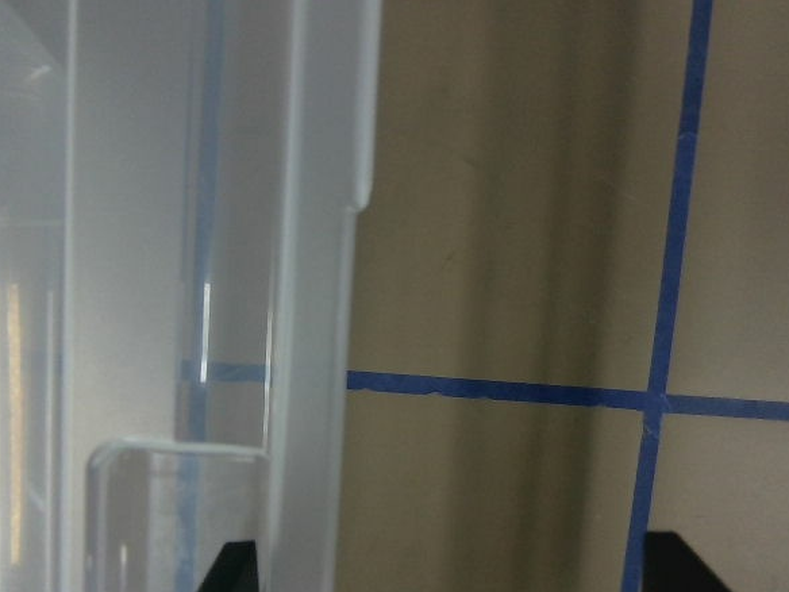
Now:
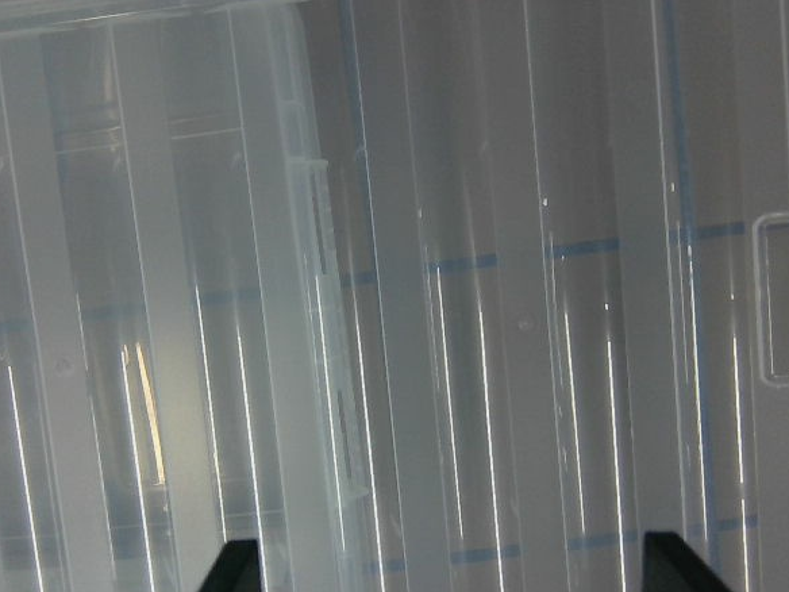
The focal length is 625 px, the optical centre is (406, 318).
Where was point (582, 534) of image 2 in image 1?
out of view
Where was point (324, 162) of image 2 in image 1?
out of view
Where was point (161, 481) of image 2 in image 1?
out of view
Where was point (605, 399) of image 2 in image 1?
out of view
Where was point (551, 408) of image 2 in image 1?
out of view
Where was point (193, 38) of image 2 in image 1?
out of view
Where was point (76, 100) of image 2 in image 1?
out of view
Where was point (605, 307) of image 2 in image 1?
out of view
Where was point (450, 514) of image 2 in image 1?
out of view
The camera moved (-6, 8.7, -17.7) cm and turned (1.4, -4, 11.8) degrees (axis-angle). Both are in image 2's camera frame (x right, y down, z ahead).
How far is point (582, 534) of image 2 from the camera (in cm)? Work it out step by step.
Same point in image 1: out of view, so can't triangulate
Depth by eye ~ 33.1 cm
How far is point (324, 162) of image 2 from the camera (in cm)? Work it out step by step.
Same point in image 1: out of view, so can't triangulate
Depth by eye ~ 32.4 cm
